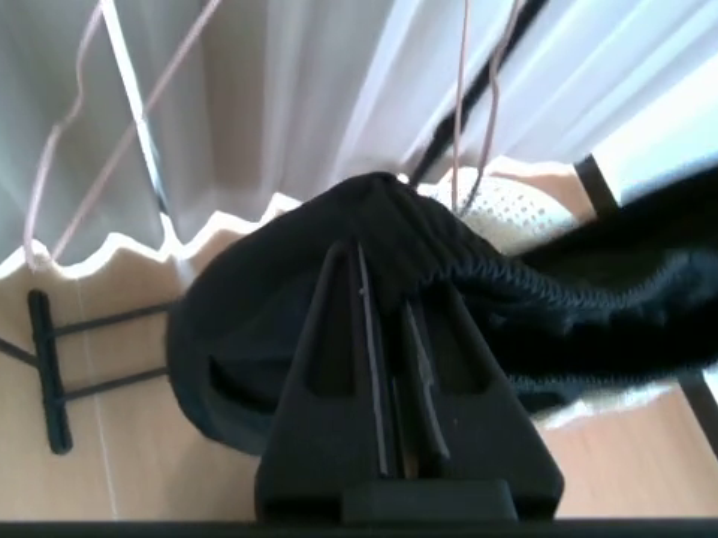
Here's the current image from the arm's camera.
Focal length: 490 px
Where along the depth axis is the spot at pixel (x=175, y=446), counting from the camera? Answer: 1171 mm
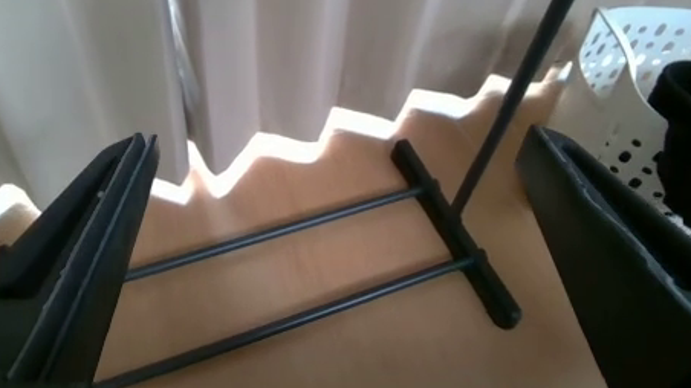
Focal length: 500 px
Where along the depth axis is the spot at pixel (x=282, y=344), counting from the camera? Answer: 794 mm
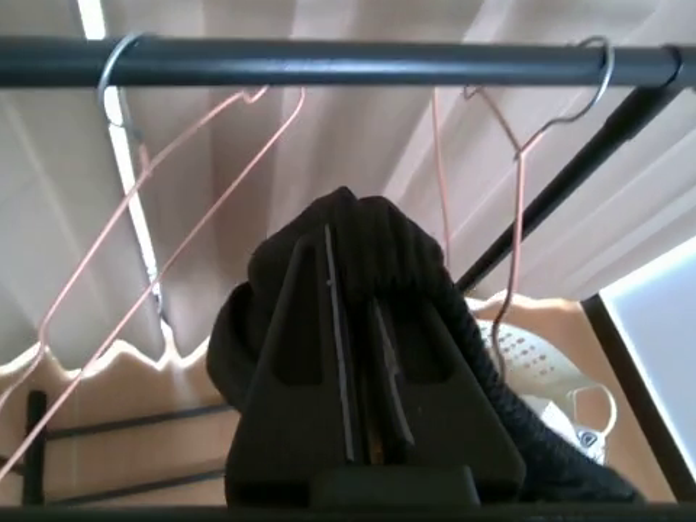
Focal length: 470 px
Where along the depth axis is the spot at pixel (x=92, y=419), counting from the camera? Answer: 1190 mm
